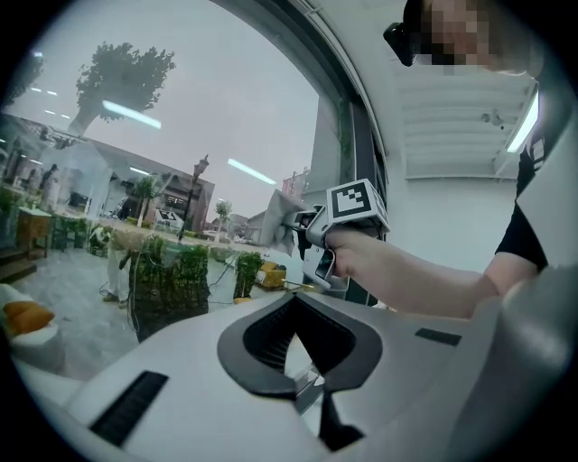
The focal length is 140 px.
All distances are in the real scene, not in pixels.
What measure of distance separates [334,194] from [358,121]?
1.109 m

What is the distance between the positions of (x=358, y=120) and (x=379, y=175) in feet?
1.579

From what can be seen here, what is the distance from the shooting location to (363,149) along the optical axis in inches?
30.62

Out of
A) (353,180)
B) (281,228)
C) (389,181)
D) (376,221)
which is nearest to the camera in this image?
(376,221)

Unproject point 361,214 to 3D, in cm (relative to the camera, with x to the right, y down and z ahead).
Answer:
(9.1, -1.8, 16.3)

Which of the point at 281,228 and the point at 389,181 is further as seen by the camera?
the point at 389,181

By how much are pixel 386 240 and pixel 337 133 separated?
1.214m

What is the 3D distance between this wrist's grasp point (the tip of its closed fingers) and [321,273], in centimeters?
10.1

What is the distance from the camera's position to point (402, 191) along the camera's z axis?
51.77 inches

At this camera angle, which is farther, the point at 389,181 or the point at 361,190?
the point at 389,181

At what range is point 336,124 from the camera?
936mm

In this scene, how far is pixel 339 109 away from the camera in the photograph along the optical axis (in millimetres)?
957

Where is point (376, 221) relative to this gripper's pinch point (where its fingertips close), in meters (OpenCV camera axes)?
(0.108, -0.063, 0.058)

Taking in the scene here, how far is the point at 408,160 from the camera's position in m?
1.688

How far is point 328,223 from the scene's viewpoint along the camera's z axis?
189 mm

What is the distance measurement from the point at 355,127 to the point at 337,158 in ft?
0.986

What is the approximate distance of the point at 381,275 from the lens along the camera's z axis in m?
0.153

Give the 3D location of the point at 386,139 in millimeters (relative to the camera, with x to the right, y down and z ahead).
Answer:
(1108, -1040, 1225)

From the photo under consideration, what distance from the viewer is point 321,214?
0.675ft

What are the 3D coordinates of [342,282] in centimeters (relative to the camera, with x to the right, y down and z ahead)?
(8.8, 9.3, 21.3)

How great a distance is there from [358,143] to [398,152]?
1.129 m

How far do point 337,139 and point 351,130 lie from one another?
13.1cm

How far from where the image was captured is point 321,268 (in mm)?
206

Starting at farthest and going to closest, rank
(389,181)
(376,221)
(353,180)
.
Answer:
(389,181), (353,180), (376,221)

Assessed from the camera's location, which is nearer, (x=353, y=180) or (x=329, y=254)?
(x=329, y=254)
